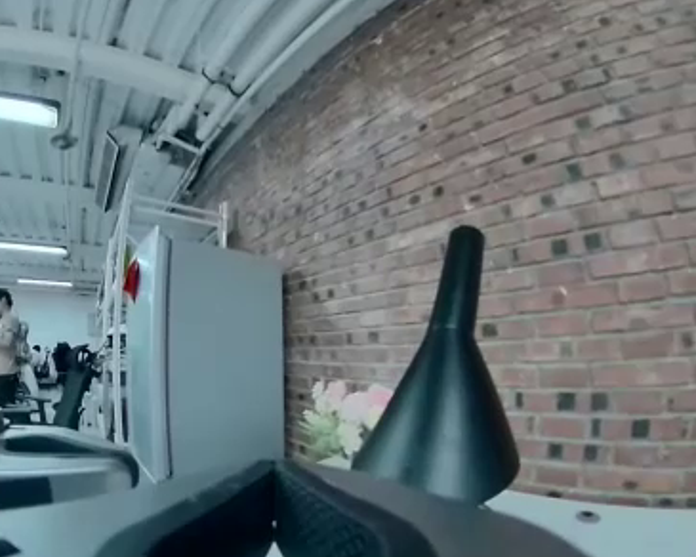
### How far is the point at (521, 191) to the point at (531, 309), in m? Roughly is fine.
Just about 0.33 m.

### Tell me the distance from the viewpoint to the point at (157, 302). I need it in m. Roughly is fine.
0.86 m or so.

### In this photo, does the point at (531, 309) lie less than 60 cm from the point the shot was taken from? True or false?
False

